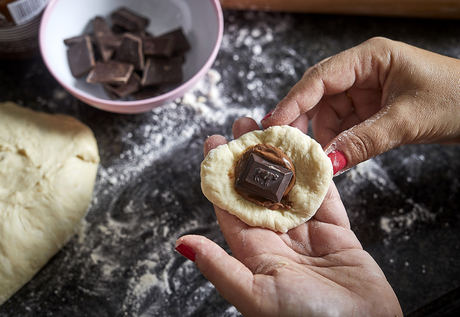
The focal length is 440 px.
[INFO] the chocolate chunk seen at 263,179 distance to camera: 0.235 meters
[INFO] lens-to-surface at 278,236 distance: 0.251 meters
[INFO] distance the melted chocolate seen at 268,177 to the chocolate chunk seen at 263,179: 0.003 meters
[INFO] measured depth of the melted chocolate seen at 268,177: 0.235 meters
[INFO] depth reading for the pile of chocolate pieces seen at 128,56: 0.327 meters
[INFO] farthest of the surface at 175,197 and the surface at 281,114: the surface at 175,197
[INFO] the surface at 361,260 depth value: 0.240 meters
